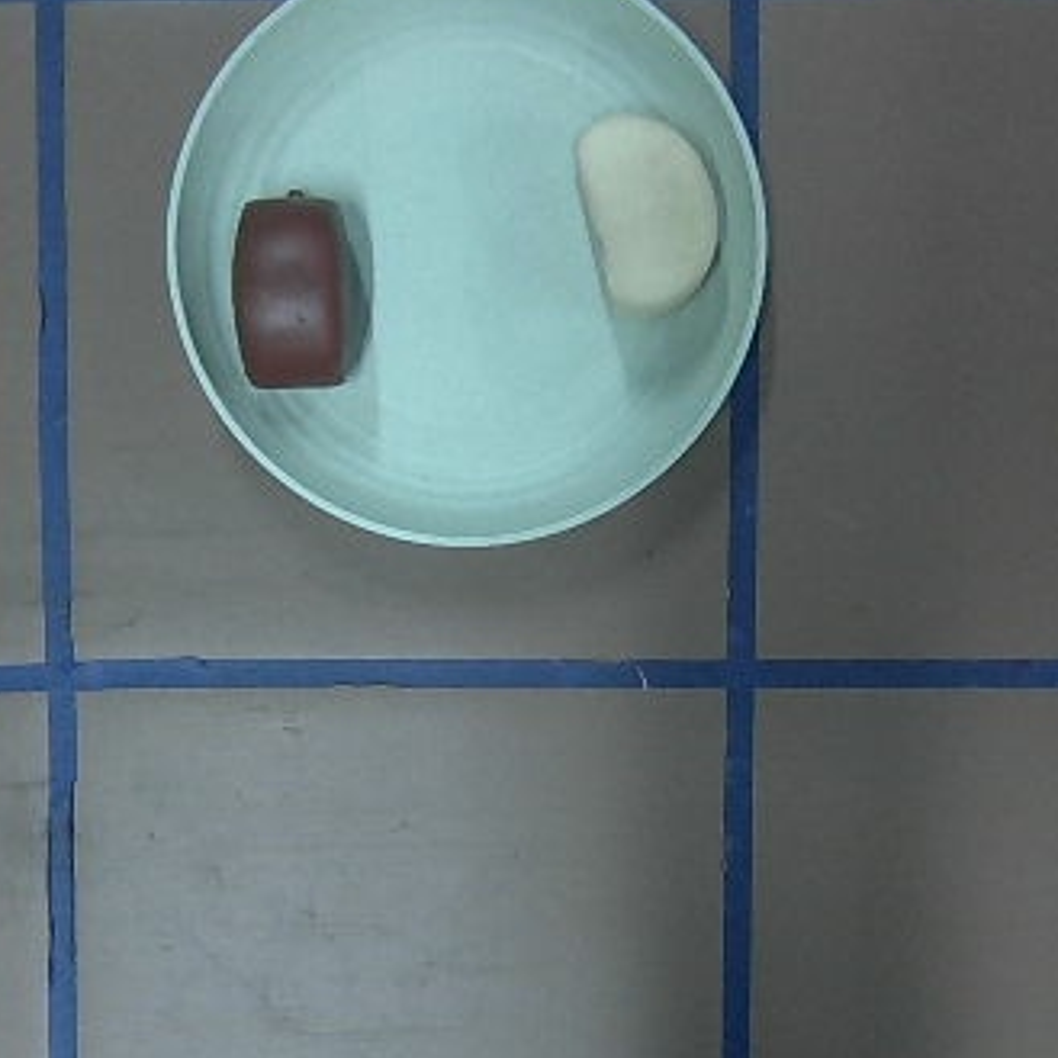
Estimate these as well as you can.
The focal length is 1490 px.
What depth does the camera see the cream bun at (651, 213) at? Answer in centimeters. Maybe 47.7 cm.
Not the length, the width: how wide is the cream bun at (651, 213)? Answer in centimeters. That'd be about 4.1 cm.
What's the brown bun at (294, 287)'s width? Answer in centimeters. Just about 3.6 cm.
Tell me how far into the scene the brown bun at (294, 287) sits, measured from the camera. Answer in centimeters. The camera is 48.0 cm from the brown bun at (294, 287).
